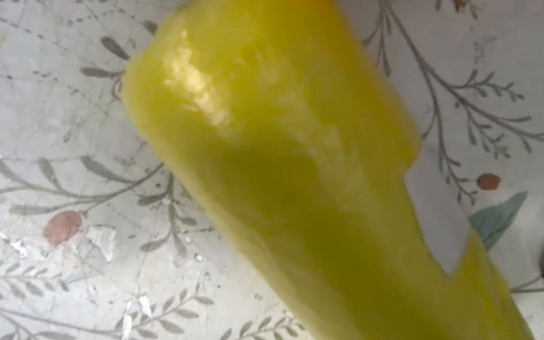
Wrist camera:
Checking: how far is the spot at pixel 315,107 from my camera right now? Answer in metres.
roughly 0.084 m
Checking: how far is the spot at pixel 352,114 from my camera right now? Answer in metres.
roughly 0.088 m
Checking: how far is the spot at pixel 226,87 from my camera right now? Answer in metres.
roughly 0.081 m
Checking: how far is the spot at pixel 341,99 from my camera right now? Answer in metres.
roughly 0.087 m
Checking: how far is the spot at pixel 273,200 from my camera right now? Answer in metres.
roughly 0.088 m
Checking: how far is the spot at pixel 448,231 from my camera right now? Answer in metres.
roughly 0.098 m
